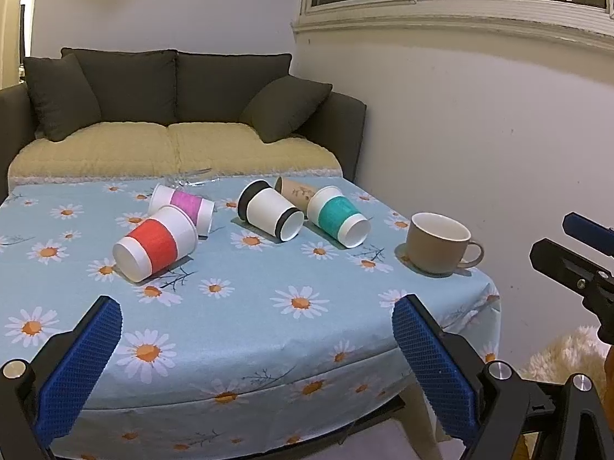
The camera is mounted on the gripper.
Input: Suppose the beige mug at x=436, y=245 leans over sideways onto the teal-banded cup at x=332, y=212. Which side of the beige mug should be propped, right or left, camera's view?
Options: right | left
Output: left
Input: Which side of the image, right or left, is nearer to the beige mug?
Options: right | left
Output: right
